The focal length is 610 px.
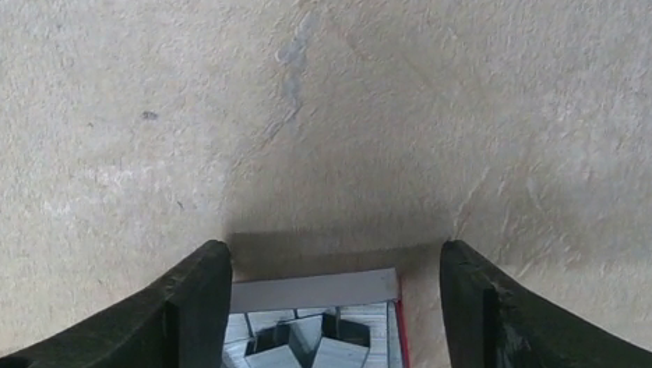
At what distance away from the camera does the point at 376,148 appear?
0.140 m

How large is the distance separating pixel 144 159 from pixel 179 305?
5.4 centimetres

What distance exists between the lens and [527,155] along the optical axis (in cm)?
13.8

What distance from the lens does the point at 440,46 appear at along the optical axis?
0.129 m

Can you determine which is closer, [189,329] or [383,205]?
[189,329]

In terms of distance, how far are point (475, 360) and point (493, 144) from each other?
0.051 meters

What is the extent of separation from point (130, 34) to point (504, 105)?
8.3 cm

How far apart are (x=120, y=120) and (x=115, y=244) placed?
1.36 inches

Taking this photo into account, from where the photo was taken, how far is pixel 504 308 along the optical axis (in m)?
0.097

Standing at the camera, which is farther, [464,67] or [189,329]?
[464,67]

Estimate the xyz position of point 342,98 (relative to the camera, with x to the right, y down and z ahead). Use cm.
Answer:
(0.4, -1.9, 13.5)

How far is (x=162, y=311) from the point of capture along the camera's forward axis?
0.099 metres

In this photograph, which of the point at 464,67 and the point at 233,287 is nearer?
the point at 464,67

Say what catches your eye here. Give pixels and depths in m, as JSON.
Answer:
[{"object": "shallow grey tray", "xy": [317, 290], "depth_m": 0.152}]

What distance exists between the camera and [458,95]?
133 mm

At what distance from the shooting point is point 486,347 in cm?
10.2

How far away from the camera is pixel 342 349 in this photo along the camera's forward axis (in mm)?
155

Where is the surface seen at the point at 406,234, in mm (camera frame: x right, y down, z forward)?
(20, 13, 150)
